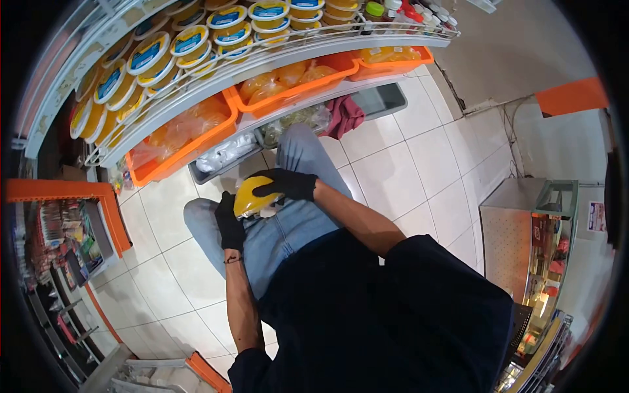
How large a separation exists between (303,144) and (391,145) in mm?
768

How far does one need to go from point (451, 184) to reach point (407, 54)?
1.025m

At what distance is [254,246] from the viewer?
0.454 meters

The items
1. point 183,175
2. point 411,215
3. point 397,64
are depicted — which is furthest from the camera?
point 411,215

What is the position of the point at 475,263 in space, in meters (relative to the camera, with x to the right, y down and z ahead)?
(1.332, 0.535, 1.212)

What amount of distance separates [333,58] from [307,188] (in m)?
0.339

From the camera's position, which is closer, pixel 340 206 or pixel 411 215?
pixel 340 206

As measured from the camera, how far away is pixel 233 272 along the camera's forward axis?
1.318 ft

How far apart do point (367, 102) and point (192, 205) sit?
2.978 ft

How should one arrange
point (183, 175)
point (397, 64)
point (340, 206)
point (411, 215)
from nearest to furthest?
point (340, 206)
point (397, 64)
point (183, 175)
point (411, 215)

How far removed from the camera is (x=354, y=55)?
409mm

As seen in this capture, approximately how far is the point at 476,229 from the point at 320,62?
1622 mm

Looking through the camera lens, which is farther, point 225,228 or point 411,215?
point 411,215

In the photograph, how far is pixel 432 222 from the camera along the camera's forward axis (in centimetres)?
113.9

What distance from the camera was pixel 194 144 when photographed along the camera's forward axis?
0.365 m

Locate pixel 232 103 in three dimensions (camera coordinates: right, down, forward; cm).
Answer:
(-17.4, -20.5, 37.0)

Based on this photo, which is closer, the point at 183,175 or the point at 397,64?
the point at 397,64

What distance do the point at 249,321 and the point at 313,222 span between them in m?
0.275

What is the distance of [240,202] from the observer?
42.1cm

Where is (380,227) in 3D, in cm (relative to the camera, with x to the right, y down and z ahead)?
(13.0, 5.6, 38.4)

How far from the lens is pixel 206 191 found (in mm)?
920

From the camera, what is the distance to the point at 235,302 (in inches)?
14.81

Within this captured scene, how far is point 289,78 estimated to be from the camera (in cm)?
40.7
